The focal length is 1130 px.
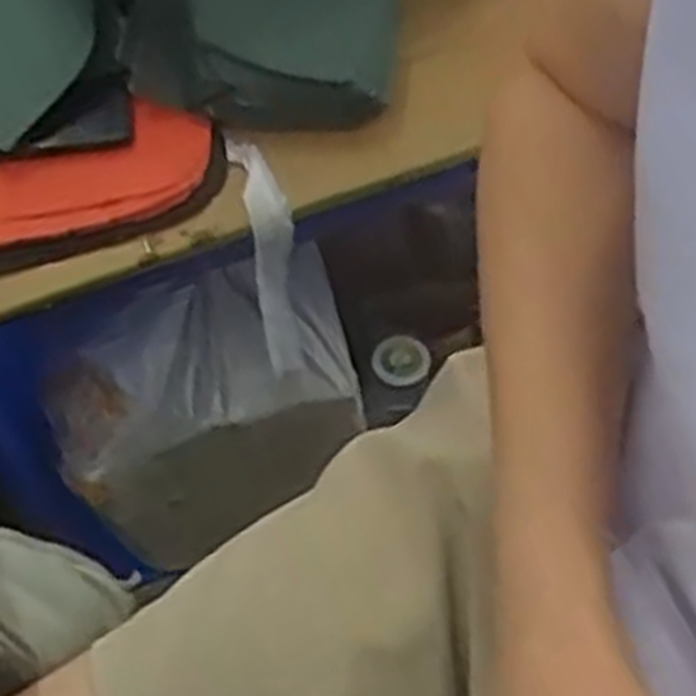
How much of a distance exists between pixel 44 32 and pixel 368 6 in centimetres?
32.9

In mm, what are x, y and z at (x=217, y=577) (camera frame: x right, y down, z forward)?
(-55, 97, 492)

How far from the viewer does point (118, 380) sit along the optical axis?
805mm

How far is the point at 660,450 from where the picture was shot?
0.353 m

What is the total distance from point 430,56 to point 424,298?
336 millimetres

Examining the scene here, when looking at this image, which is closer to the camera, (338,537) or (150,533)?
(338,537)

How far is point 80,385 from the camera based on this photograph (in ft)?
2.656

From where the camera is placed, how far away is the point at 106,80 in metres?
0.633

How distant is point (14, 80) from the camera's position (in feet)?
3.158

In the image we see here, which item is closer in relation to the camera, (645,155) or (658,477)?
(645,155)

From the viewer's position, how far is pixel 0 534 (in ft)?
1.665

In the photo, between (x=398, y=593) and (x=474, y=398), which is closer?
(x=398, y=593)

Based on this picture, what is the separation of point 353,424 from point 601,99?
50.6cm

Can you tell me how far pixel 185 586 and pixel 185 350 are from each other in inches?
13.68

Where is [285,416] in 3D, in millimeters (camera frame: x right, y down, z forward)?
(-45, 50, 832)

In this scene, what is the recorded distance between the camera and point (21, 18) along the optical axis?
2.844 ft

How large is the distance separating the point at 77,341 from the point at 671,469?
52.4cm

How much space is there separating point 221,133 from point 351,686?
12.94 inches

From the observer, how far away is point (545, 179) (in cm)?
40.1

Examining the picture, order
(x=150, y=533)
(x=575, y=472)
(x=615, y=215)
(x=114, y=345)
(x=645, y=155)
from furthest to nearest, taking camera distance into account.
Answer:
(x=150, y=533), (x=114, y=345), (x=615, y=215), (x=575, y=472), (x=645, y=155)

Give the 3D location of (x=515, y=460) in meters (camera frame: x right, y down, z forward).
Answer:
(0.055, 0.037, 0.372)

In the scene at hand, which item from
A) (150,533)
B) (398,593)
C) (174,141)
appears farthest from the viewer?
(150,533)

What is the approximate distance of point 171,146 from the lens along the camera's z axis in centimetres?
63.0
